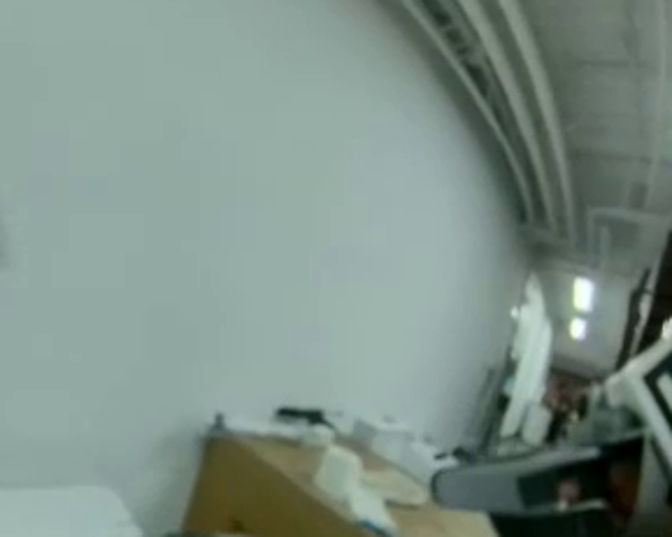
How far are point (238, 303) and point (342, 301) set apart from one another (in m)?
0.51

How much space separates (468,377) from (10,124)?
10.561 feet

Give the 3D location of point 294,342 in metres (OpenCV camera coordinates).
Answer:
(-0.137, 0.255, 1.218)

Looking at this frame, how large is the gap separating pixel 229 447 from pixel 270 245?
2.048 feet

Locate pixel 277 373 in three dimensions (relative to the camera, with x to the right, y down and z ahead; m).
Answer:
(-0.185, 0.355, 1.169)

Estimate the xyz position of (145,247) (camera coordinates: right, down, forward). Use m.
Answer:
(-0.443, -0.070, 0.767)

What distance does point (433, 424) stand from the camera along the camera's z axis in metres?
2.52

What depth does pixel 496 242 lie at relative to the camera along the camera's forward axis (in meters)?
2.97

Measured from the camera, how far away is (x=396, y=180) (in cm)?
164.9

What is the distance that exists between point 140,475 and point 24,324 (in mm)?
564

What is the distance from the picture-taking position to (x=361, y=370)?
62.72 inches

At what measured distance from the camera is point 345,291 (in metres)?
1.42

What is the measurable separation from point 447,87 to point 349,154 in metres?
1.08

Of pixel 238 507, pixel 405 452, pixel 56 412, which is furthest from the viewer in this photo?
pixel 405 452

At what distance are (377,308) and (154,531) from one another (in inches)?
50.22

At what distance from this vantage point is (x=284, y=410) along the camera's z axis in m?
1.20

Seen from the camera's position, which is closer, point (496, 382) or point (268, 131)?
point (268, 131)

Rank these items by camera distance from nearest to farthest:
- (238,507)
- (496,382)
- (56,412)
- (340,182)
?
(56,412)
(238,507)
(340,182)
(496,382)

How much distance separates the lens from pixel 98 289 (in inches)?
26.53

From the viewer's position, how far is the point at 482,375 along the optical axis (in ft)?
10.84

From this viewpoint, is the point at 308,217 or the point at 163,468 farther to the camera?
the point at 308,217

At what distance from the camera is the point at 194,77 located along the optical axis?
0.86 meters

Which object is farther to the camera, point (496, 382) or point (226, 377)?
point (496, 382)
